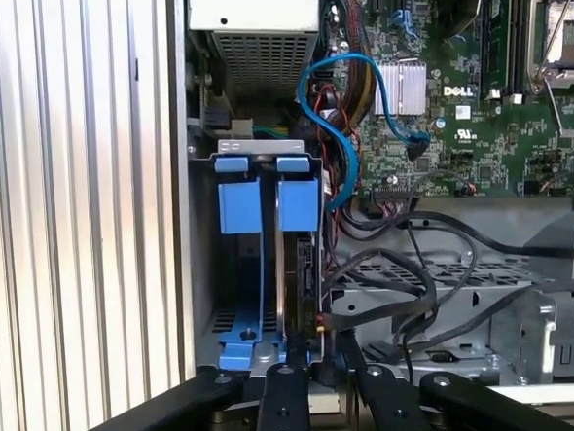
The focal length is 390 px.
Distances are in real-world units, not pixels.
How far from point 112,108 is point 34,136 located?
0.235ft

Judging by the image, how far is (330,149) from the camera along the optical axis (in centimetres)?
28.0

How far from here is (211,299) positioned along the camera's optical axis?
276mm

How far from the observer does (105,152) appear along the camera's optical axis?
0.344 meters

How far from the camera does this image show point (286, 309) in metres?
0.210

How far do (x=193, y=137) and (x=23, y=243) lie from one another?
0.247 meters

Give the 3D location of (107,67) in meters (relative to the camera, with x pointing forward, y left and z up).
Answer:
(0.341, 0.158, 0.130)

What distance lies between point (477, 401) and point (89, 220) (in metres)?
0.341

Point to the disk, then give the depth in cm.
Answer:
[299,275], 20.9 cm

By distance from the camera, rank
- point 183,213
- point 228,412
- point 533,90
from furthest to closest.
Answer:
point 533,90 > point 183,213 > point 228,412

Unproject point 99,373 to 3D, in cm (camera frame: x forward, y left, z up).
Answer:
(35.2, 17.4, -14.7)

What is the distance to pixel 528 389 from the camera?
0.660ft

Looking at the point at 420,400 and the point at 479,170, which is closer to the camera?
the point at 420,400

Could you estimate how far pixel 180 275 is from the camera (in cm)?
19.1

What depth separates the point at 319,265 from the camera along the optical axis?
209mm

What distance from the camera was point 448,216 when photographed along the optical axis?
1.163ft

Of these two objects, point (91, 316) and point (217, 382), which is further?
point (91, 316)

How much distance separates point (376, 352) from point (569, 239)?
163mm
